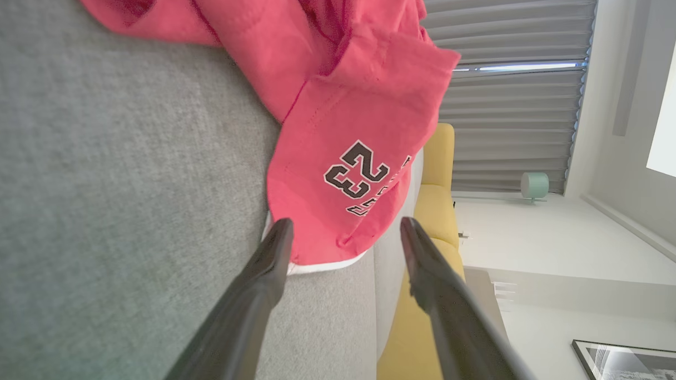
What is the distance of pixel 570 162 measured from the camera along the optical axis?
3.030m

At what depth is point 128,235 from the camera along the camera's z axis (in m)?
0.087

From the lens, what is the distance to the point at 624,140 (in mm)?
2514

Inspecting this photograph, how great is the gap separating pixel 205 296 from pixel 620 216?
3541mm

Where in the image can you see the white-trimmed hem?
(322, 268)

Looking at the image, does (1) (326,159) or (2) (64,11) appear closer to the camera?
(2) (64,11)

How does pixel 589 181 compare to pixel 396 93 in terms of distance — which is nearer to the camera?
pixel 396 93

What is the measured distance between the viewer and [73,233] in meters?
0.073

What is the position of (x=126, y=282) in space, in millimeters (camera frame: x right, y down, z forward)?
(-69, 30, 87)

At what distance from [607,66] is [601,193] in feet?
4.337

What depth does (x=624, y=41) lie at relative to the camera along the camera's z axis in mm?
2538

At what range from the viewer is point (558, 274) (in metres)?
1.707

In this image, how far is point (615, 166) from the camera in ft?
8.546

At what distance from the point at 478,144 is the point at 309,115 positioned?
12.044 ft

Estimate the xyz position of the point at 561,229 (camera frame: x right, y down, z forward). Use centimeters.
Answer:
(200.0, 34.8, 231.5)

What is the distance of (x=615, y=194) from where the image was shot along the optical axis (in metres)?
2.577

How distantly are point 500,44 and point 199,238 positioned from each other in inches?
148.97

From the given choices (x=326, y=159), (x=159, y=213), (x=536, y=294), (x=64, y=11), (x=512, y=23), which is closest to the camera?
(x=64, y=11)
